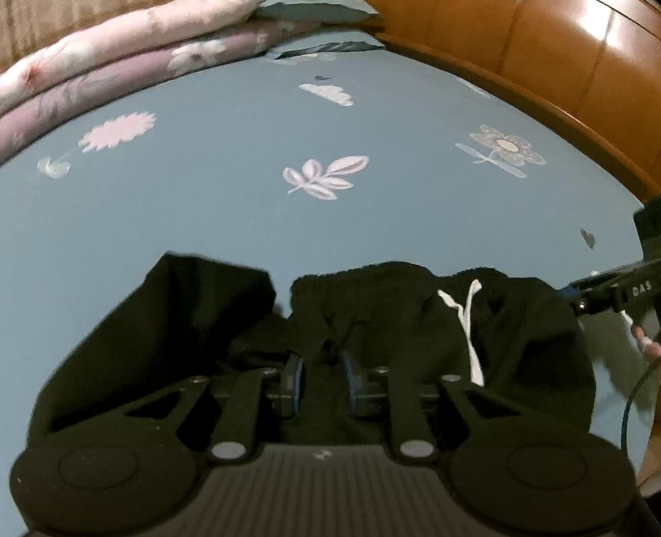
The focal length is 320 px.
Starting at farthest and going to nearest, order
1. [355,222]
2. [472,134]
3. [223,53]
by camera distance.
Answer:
[223,53] → [472,134] → [355,222]

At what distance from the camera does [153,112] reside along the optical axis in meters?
0.48

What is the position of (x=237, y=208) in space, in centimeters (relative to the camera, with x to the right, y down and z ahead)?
(-9.5, -6.2, 31.7)

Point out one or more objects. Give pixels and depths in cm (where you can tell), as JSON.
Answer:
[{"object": "black pants", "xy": [369, 309]}, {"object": "white drawstring", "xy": [474, 366]}, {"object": "blue bedsheet", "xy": [240, 214], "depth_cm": 31.0}]

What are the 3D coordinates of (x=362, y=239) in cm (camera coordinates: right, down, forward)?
(3.1, -2.7, 30.4)

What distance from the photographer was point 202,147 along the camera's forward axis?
393 mm

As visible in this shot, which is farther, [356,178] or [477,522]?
[356,178]

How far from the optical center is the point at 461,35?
71.4cm

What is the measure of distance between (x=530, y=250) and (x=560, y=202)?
186 mm

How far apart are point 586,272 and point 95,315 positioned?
54.1 centimetres

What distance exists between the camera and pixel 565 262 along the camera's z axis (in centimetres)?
32.4

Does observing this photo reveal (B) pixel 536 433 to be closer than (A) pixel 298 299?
Yes

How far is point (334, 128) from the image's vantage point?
0.45 meters

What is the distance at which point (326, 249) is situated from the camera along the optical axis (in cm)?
29.2

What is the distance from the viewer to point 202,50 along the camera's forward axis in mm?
630

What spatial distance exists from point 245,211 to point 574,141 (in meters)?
0.85

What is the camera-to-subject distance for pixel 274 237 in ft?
0.96

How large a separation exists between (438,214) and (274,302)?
0.694ft
